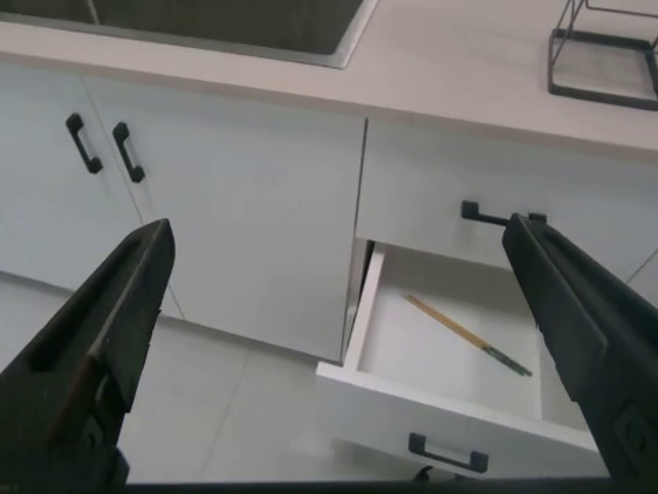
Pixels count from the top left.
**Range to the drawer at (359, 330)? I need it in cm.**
The drawer at (359, 330) sits about 61.7 centimeters away.

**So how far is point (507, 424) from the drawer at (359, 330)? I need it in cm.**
Around 20.8 centimeters.

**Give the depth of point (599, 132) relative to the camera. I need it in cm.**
Depth: 48.0 centimeters.

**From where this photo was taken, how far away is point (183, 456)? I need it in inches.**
That's 37.6 inches.

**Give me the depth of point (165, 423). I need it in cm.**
About 99.3 centimeters.

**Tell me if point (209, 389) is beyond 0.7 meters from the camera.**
yes

